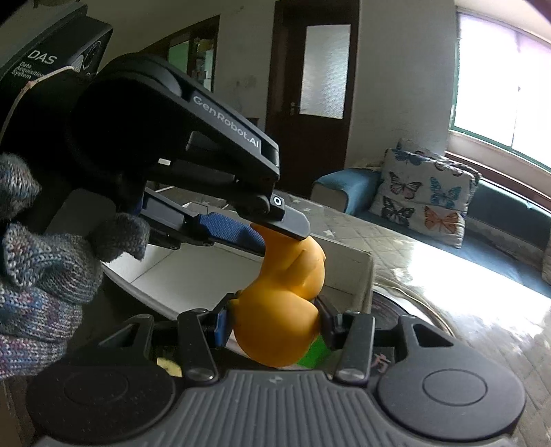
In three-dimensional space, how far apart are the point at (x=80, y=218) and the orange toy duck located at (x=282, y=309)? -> 9.8 cm
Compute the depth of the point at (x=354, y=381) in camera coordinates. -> 5.4 cm
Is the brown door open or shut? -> The brown door looks shut.
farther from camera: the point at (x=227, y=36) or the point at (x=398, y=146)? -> the point at (x=227, y=36)
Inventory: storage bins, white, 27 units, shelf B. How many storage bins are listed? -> 27 units
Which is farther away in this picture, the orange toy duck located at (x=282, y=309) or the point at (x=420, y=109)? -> the point at (x=420, y=109)
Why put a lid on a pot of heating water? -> A lid traps heat, so the water boils sooner and uses less energy.
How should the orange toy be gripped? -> Hold it gently by its rounded body so that it doesn't get squashed or slip.
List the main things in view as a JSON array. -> ["orange toy", "white bin", "black gripper", "patterned cushion", "blue seating", "door", "window", "speckled countertop"]
